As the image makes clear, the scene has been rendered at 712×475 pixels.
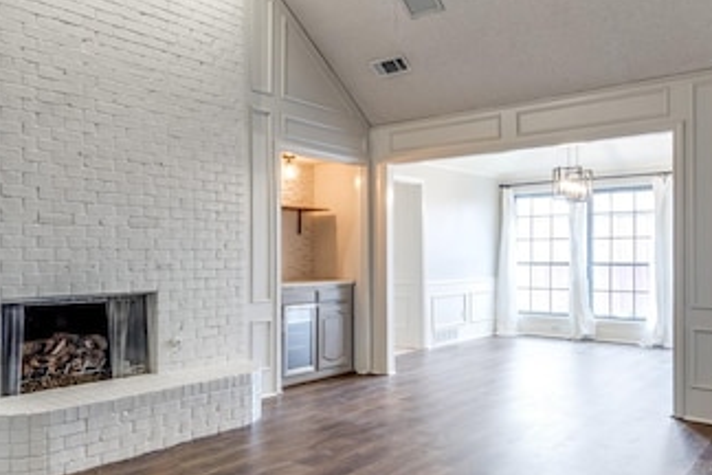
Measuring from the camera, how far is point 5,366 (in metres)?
3.69

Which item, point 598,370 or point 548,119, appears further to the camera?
point 598,370

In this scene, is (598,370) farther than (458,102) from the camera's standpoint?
Yes

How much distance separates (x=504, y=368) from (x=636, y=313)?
3385 millimetres

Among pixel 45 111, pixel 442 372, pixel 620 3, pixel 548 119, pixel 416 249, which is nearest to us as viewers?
pixel 45 111

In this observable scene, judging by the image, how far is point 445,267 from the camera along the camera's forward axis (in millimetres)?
9194

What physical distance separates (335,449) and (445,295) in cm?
525

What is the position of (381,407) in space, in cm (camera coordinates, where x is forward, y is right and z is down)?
(532, 19, 141)

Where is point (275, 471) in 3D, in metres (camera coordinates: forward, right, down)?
(3.70, -0.49, 1.38)

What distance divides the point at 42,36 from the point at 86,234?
4.23 ft

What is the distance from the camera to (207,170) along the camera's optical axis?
16.2 feet

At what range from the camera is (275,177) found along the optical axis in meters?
5.60

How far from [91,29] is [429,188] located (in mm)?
5504

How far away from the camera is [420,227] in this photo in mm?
8575

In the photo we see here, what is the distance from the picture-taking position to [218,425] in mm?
4437

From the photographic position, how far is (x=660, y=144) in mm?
8715

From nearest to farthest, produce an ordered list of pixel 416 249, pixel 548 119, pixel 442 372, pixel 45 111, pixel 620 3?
1. pixel 45 111
2. pixel 620 3
3. pixel 548 119
4. pixel 442 372
5. pixel 416 249

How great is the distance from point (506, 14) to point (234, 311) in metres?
3.16

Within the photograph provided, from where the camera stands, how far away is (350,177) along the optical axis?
6873 mm

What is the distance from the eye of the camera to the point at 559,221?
33.8ft

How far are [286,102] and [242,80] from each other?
0.59 m

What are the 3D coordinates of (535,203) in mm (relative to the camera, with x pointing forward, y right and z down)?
(10489, 2777, -537)

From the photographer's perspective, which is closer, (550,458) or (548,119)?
(550,458)
